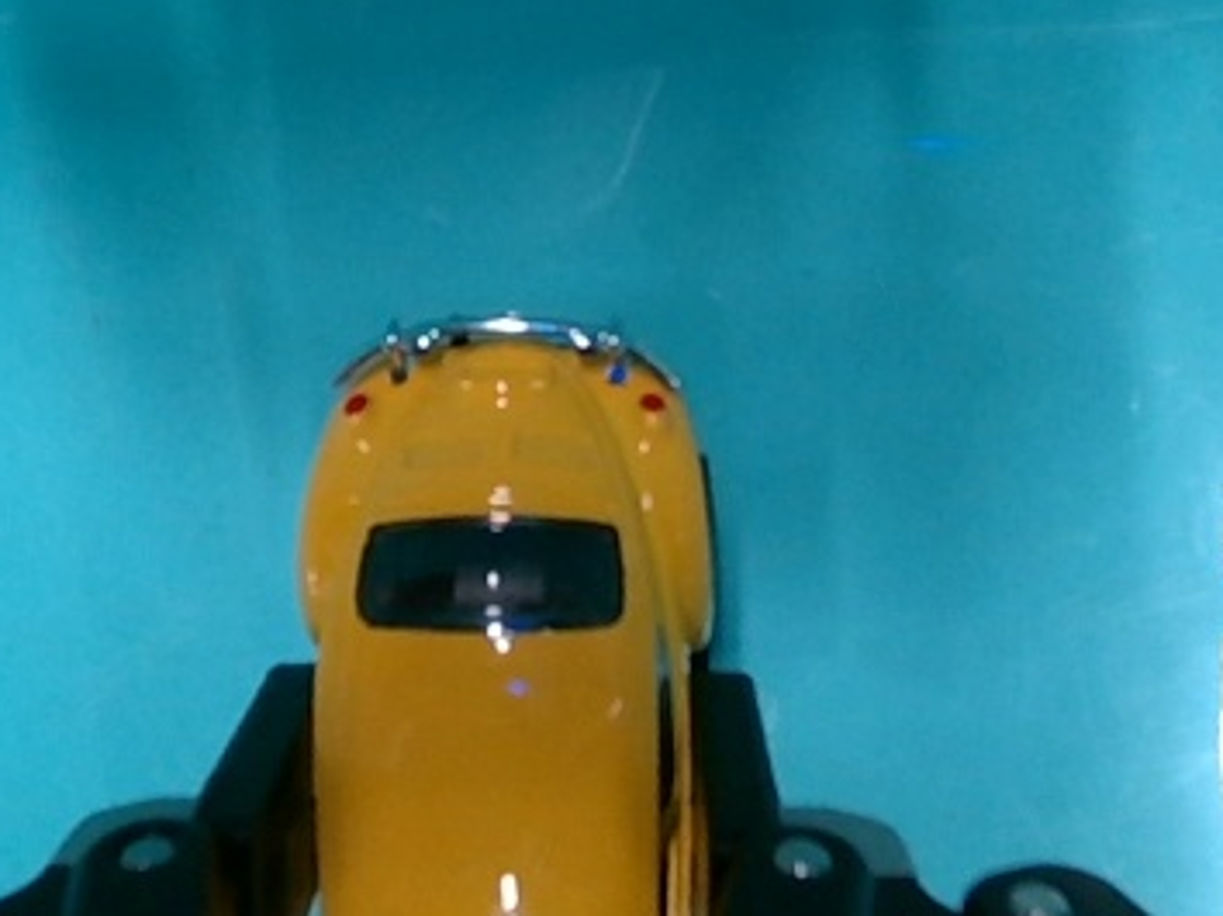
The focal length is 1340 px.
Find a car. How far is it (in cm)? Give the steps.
Position in the image: (509, 506)
Edges: (316, 699), (689, 699)
Size in pixels = 689 − 316 = 373 px
True size ≈ 3.9 cm
Distance = focal length × true size / size in pixels = 1340 × 3.9 / 373 = 14.0 cm
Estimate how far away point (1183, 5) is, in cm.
15.0
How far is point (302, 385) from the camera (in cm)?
18.5
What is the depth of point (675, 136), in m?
0.17
